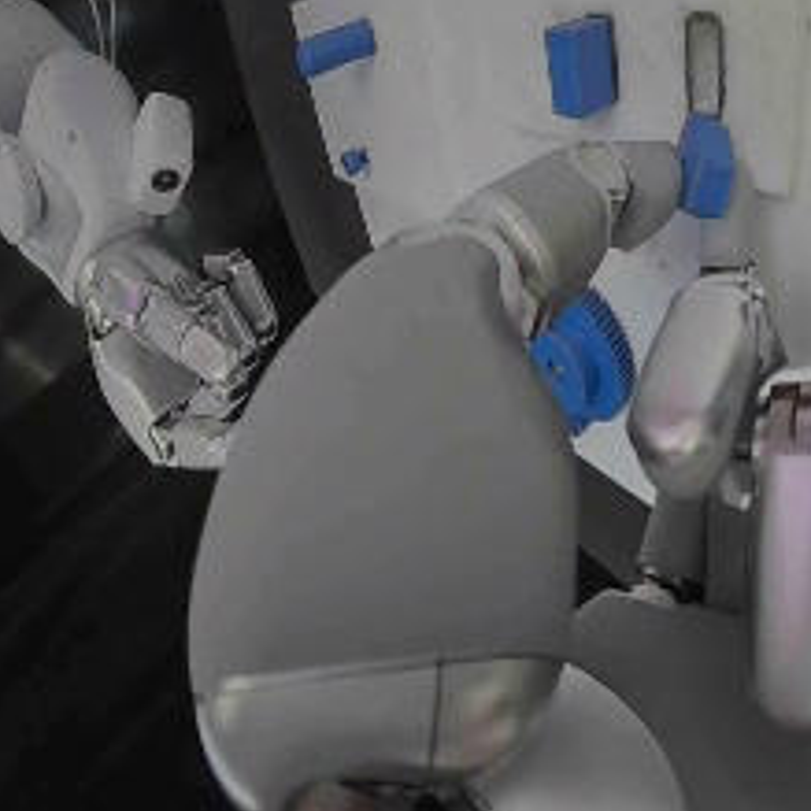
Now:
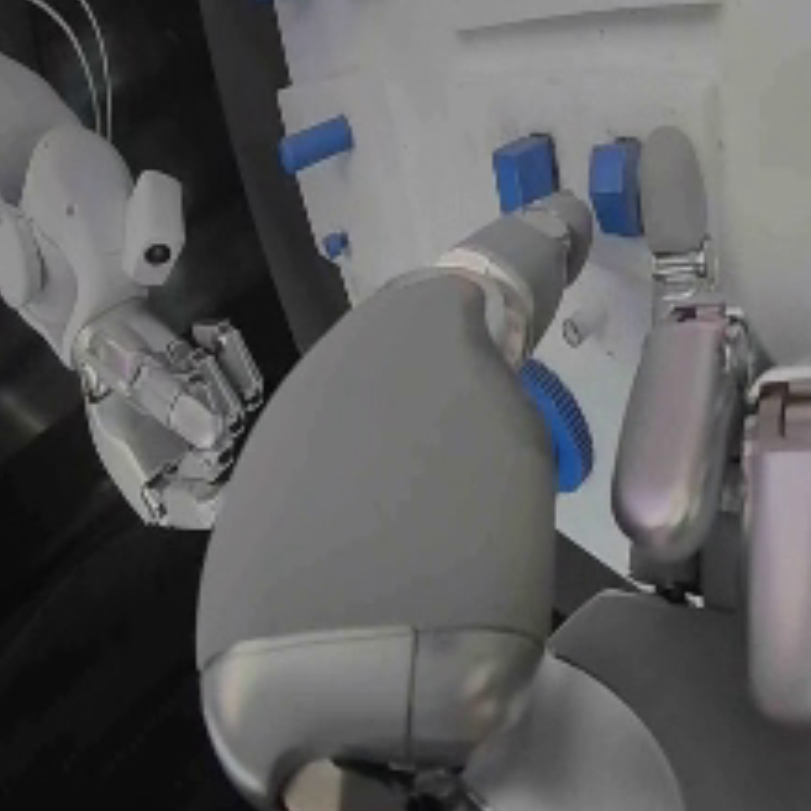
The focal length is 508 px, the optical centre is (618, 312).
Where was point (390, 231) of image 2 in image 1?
[415, 142]
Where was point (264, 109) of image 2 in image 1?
[276, 20]
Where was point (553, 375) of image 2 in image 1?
[596, 295]
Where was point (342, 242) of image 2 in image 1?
[361, 159]
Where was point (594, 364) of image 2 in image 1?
[642, 279]
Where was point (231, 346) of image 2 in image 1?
[242, 276]
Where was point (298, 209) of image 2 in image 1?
[311, 124]
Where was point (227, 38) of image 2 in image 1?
out of view
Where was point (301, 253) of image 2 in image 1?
[314, 180]
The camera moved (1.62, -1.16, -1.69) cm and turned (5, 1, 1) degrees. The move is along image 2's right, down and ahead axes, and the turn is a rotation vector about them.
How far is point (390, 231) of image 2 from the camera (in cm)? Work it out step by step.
Same point in image 1: (415, 142)
Lens distortion: too large to triangulate
Depth ≈ 25.5 cm
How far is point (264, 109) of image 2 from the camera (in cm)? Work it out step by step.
Same point in image 1: (276, 20)
Lens distortion: too large to triangulate
Depth ≈ 35.1 cm
